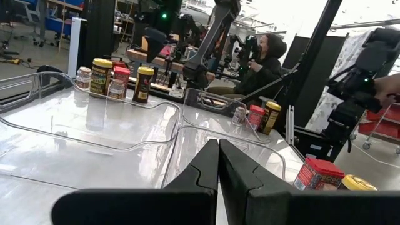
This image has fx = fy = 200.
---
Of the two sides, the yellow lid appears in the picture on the right.
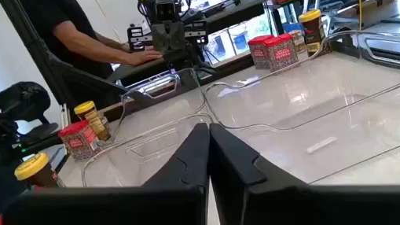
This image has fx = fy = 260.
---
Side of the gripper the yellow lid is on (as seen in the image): left
